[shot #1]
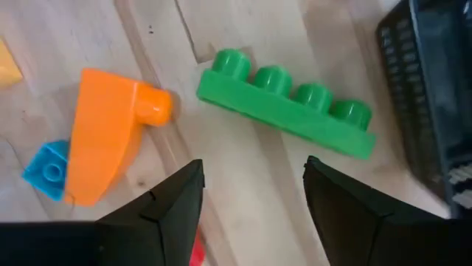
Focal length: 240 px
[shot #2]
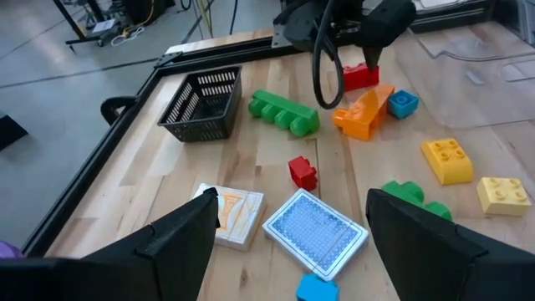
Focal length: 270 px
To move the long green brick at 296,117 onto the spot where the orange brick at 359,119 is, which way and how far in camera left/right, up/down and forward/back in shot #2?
3.2 inches to the right, 0.3 inches down and 1.5 inches back
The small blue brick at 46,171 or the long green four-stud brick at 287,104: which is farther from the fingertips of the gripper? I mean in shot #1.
The small blue brick
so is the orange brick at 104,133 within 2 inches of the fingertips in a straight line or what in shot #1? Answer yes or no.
No
